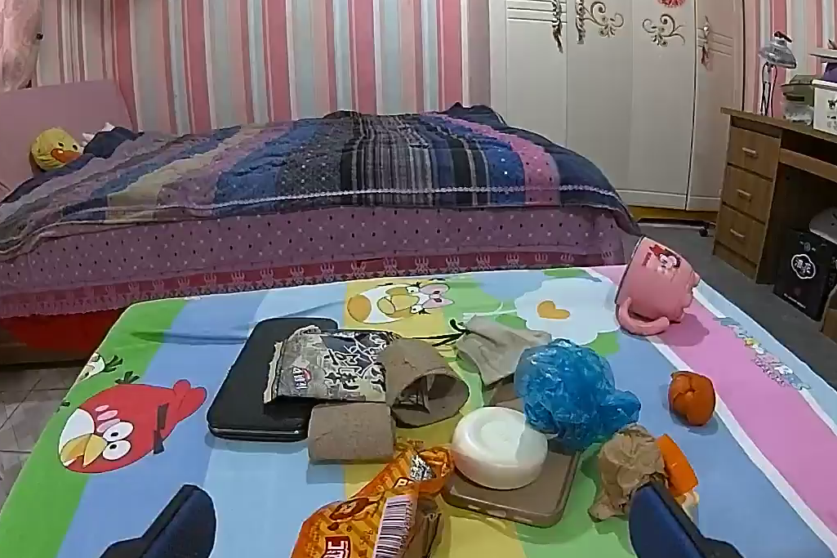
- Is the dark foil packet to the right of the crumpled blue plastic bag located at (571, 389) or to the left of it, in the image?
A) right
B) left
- B)
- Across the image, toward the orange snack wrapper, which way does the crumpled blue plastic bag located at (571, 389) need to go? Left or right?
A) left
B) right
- A)
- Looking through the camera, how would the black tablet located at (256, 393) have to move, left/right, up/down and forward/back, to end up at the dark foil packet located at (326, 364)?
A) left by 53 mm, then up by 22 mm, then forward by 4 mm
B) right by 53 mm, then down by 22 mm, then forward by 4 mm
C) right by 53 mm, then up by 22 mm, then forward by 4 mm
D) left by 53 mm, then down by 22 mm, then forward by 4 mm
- C)
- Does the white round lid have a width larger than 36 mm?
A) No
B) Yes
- B)
